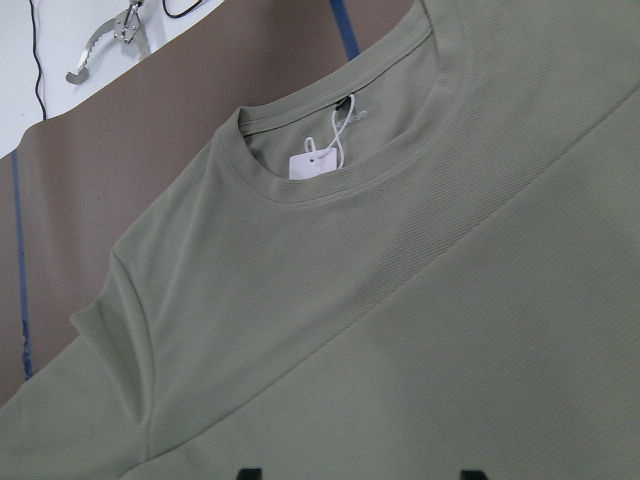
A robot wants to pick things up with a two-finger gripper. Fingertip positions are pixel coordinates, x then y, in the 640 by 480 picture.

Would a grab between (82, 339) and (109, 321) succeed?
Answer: Yes

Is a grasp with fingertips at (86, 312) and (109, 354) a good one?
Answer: No

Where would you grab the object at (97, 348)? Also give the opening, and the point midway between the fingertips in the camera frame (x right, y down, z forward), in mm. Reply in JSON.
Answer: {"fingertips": [[88, 352], [111, 336]], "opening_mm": 30, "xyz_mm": [-193, 92, 403]}

